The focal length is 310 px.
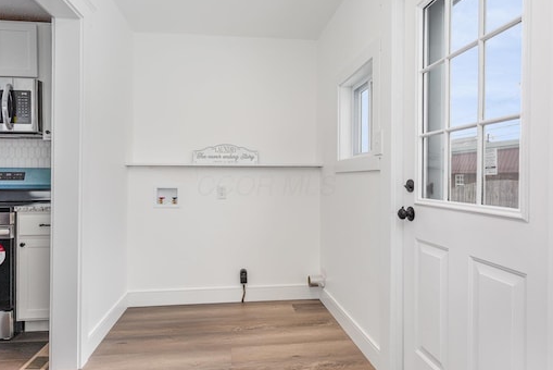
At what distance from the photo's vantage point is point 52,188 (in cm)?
167

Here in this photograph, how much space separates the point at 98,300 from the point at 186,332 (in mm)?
631

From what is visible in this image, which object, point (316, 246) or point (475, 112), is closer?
point (475, 112)

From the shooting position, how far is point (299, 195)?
2.83 meters

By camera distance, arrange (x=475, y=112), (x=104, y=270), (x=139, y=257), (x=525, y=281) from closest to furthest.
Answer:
(x=525, y=281)
(x=475, y=112)
(x=104, y=270)
(x=139, y=257)

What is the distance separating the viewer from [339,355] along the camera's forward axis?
1900mm

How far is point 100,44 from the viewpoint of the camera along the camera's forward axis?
200 centimetres

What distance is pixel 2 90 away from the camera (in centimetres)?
209

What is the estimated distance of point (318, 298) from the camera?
2.81 meters

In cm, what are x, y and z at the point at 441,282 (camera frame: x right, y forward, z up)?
(68, 131, -40)

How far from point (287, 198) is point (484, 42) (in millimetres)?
1917

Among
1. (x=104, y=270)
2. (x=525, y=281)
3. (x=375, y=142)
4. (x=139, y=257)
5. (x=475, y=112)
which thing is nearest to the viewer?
(x=525, y=281)

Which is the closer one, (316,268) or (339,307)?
(339,307)

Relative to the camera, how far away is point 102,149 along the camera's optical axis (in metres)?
2.05

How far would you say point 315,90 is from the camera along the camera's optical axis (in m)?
2.88

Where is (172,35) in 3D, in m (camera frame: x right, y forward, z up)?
(-0.92, 2.68, 1.32)

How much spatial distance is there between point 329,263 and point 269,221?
25.1 inches

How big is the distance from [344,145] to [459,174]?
1.18 m

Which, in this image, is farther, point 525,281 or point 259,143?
point 259,143

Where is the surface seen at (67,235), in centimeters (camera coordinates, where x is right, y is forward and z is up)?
(-118, 169, -28)

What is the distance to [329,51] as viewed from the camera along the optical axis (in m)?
2.54

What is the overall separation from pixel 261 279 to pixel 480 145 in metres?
2.11

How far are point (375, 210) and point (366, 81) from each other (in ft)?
3.21
